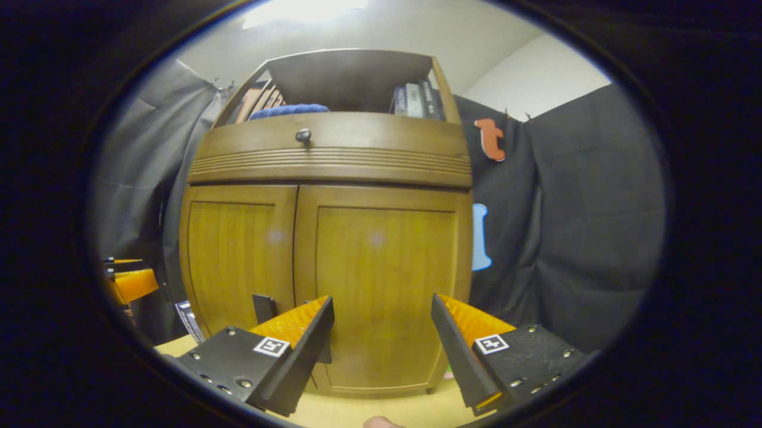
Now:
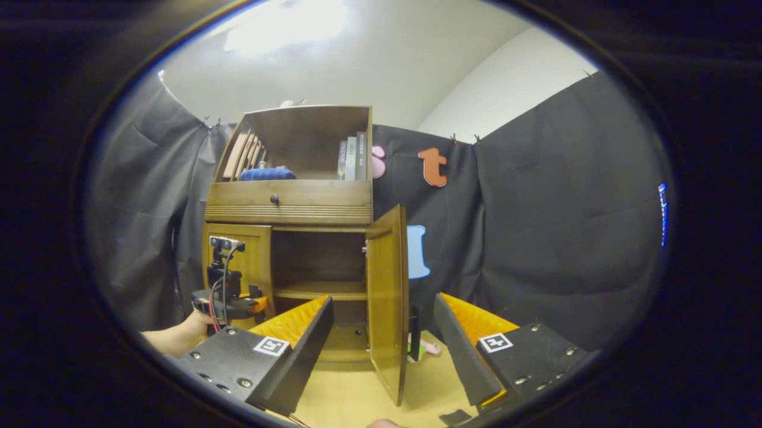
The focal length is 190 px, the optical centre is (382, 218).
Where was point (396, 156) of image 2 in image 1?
hidden
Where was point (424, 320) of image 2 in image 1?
hidden
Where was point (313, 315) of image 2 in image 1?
on the gripper
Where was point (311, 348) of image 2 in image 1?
on the gripper
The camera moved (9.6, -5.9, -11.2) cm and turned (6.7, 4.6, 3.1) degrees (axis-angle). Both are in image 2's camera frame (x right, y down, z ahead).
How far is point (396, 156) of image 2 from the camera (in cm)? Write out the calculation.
In image 1: hidden, so can't triangulate
Estimated depth ≈ 108.6 cm
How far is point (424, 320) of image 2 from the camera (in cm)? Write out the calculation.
In image 1: hidden, so can't triangulate
Estimated depth ≈ 95.5 cm
